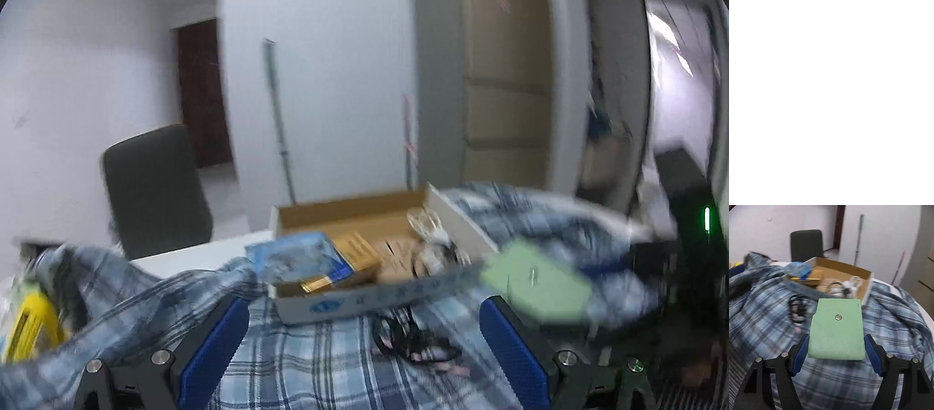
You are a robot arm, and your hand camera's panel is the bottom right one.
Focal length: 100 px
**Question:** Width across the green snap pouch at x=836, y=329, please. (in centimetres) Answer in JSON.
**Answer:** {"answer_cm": 7.0}

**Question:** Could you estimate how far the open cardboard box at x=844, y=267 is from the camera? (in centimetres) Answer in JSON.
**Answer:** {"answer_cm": 33.8}

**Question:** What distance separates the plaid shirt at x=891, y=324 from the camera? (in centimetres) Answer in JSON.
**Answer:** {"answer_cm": 22.1}

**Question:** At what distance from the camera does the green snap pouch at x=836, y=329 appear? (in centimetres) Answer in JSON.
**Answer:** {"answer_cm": 12.3}

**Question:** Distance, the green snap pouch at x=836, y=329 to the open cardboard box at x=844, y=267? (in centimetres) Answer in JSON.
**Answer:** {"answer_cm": 28.5}

